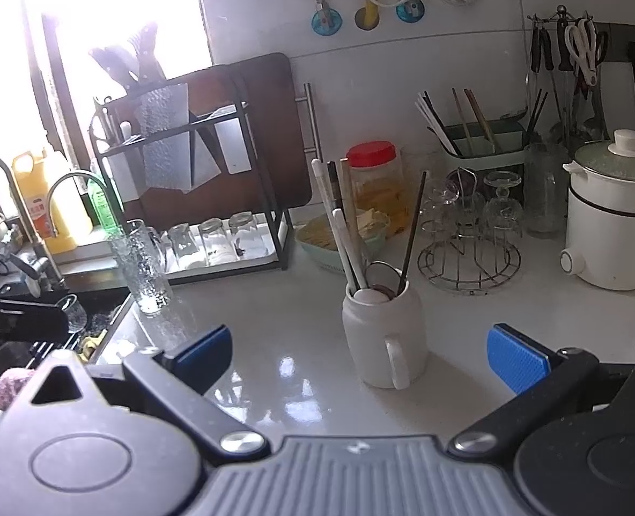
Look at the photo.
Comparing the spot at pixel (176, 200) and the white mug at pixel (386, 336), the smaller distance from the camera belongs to the white mug at pixel (386, 336).
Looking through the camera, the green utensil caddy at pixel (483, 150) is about 67.5 cm away.
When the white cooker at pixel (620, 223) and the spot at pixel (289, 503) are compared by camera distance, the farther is the white cooker at pixel (620, 223).
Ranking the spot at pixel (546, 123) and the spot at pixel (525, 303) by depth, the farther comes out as the spot at pixel (546, 123).
